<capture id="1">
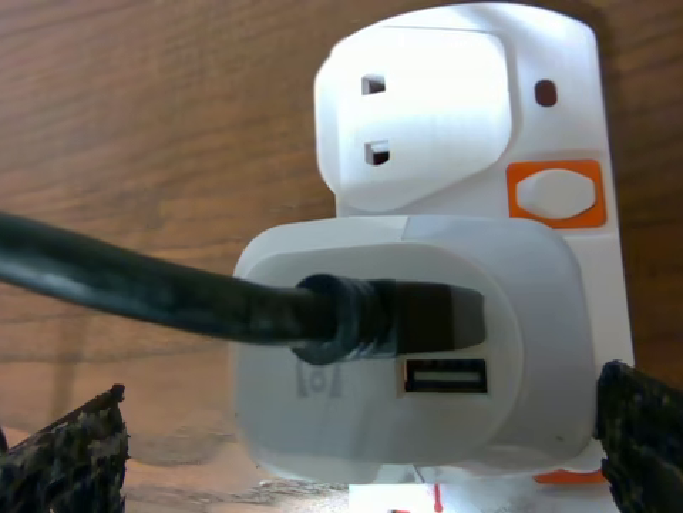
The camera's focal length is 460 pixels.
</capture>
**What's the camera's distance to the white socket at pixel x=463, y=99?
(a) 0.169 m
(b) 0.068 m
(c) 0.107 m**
c

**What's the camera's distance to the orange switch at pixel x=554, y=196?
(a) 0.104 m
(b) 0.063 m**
a

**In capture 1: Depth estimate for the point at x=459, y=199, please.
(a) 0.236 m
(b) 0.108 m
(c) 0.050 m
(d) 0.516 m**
b

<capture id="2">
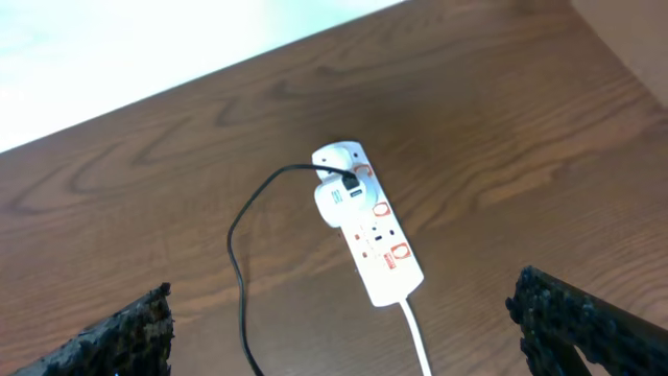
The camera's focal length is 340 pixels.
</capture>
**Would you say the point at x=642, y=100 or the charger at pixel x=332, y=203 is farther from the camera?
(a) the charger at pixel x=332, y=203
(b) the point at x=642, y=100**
b

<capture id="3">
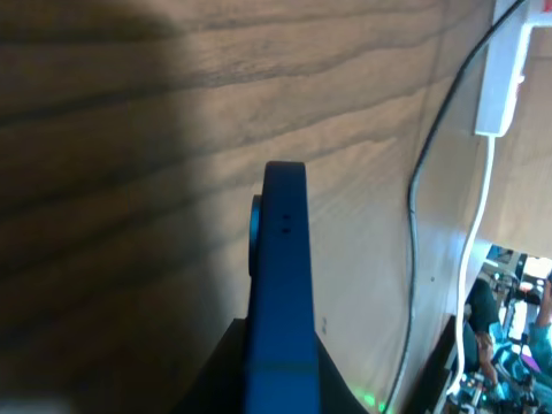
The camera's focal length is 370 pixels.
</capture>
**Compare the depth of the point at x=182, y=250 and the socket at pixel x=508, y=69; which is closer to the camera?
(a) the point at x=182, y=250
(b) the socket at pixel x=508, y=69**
a

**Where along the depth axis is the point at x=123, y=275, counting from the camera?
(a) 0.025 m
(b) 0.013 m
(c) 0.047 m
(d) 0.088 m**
d

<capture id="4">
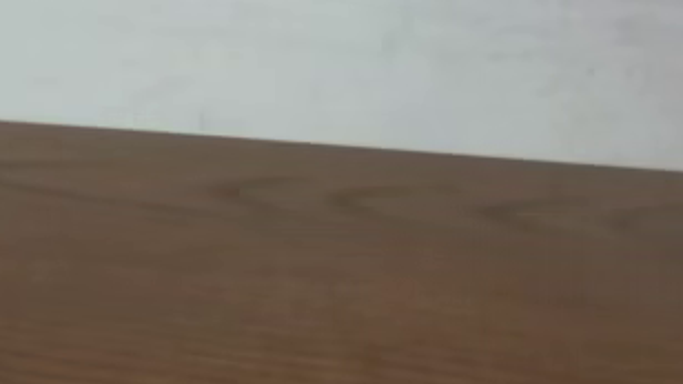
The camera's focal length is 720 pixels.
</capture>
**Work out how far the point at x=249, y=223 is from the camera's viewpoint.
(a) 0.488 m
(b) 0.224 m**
a

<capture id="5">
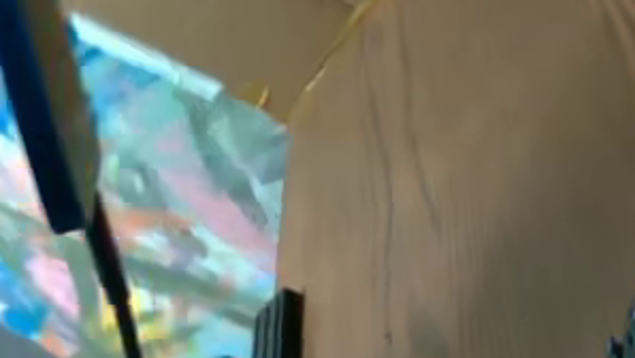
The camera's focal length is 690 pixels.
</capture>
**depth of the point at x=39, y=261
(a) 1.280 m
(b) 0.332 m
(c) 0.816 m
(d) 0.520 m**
a

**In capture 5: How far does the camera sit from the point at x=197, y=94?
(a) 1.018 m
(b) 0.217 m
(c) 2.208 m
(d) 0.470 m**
a

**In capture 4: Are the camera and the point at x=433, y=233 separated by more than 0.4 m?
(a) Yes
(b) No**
a

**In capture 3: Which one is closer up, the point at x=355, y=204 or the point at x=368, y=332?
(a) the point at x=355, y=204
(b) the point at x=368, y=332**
a

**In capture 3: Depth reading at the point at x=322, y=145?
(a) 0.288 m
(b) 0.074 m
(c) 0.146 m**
c

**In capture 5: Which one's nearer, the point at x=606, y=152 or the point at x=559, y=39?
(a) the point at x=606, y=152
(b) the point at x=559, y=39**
a

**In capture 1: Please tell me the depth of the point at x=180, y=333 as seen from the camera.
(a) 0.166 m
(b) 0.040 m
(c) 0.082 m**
a

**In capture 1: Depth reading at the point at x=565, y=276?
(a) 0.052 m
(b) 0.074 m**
b

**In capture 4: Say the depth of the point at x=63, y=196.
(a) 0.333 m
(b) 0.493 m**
b

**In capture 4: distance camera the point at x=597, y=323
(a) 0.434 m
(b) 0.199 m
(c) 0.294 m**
a

